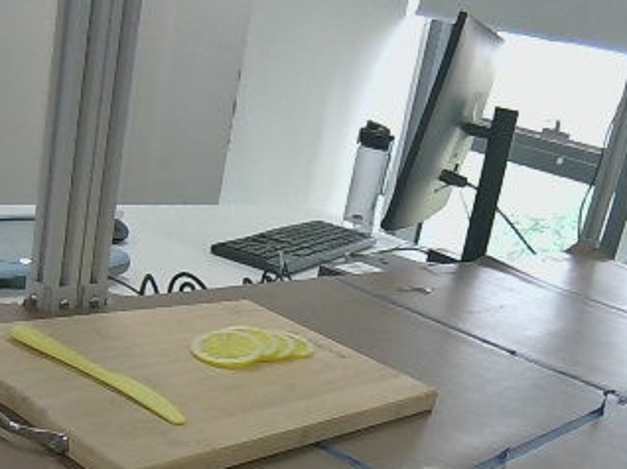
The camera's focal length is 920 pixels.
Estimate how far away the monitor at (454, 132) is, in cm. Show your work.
Actual size: about 31.9 cm
Endpoints: (420, 222), (493, 33)
Size in the image = sqrt((493 - 420)^2 + (222 - 33)^2) = 203 px
Distance from the camera = focal length * actual size / size in the image = 920 * 31.9 / 203 = 144.6 cm
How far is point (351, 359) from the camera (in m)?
0.81
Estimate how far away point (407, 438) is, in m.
0.72
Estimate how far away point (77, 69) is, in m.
0.72
